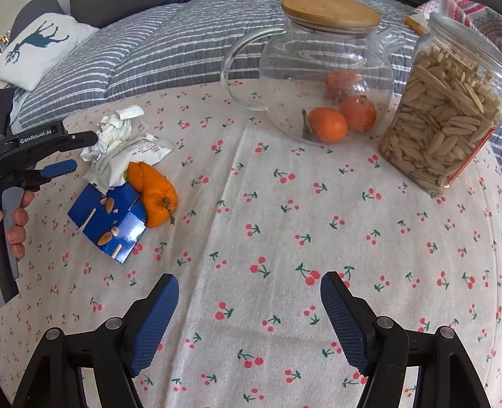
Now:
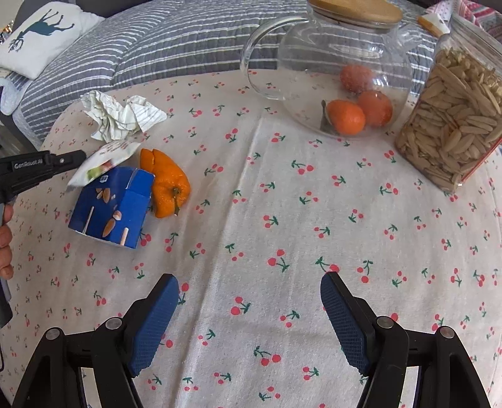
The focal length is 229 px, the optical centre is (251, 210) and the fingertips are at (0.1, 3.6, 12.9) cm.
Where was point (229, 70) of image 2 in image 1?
[216, 81]
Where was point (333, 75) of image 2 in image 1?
[316, 82]
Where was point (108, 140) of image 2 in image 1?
[101, 154]
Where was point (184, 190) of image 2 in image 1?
[173, 200]
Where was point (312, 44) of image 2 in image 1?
[291, 53]
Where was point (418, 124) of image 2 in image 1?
[401, 127]
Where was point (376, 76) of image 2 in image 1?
[358, 81]
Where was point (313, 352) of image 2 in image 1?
[294, 355]
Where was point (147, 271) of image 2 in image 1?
[139, 279]
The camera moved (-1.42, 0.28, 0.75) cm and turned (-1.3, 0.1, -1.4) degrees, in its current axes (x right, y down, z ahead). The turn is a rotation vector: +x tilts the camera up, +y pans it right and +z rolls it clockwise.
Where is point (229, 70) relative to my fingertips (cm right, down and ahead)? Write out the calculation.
In image 1: (216, 81)
Lens distortion: large, but it mostly cancels out here
Without the rotation = (216, 81) rotated by (1.3, -0.1, 1.4) degrees = (218, 73)
Disparity in x = 218 - 229 = -11 px
Pixels from centre = 218 - 251 = -33 px
Depth = (focal length × move right - pixels from centre × move ahead) / disparity = (229 × (-1.42) - (-33) × 0.75) / (-11) = (-325.18 - (-24.75)) / (-11) = -300.43 / (-11) = 27.3 cm
Right of the camera ≈ -3.1 cm
Down from the camera ≈ -19.4 cm
From the fingertips = (right, down, depth) - fingertips = (-3.1, -19.4, 27.3) - (0.1, 3.6, 12.9) = (-3.2, -23.0, 14.4) cm
Between the fingers? no
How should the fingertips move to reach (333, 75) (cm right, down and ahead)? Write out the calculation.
In image 1: (316, 82)
Lens distortion: too large to triangulate
Depth ≈ 15.5 cm
Right of the camera ≈ 6.7 cm
Down from the camera ≈ -11.1 cm
From the fingertips = (right, down, depth) - fingertips = (6.7, -11.1, 15.5) - (0.1, 3.6, 12.9) = (6.6, -14.7, 2.6) cm
Between the fingers? no
